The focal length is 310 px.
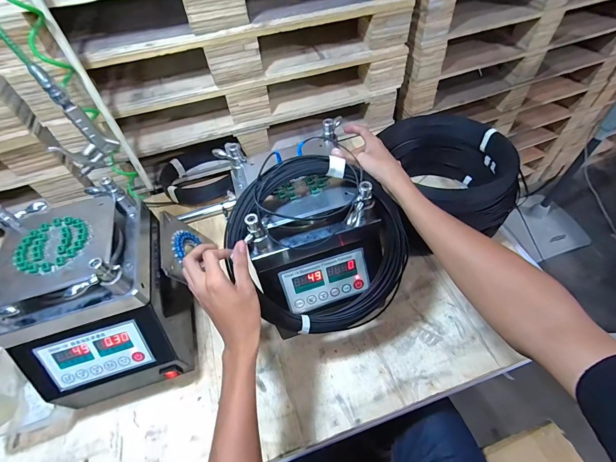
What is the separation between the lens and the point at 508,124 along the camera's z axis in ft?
4.435

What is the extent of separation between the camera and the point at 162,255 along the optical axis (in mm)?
612

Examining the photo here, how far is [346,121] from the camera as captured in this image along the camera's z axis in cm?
112.6

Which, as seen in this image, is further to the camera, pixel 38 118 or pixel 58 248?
pixel 38 118

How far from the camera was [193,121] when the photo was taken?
1023 millimetres

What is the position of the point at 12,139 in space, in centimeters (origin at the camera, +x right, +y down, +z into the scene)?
(-76.8, -23.7, 83.7)

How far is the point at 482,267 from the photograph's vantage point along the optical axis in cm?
35.3

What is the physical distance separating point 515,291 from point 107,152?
67.3 cm

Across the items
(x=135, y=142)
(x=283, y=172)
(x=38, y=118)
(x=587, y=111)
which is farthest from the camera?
(x=587, y=111)

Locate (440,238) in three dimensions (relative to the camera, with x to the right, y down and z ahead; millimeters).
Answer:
(172, 11, 395)

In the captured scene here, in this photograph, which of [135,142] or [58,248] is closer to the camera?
[58,248]

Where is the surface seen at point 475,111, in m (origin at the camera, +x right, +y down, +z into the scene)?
(0.689, -0.485, 1.269)

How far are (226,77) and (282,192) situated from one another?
0.544m

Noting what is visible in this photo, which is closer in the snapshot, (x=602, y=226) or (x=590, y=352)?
(x=590, y=352)

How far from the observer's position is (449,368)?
1.860ft

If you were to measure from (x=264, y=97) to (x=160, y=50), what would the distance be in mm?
285

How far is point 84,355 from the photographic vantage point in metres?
0.502

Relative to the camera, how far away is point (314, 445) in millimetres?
520

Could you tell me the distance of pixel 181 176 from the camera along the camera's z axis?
1.025 meters

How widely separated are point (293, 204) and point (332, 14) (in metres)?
0.624

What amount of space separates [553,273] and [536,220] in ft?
1.022

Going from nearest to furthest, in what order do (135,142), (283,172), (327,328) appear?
(283,172) < (327,328) < (135,142)

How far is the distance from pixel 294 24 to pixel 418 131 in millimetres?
418
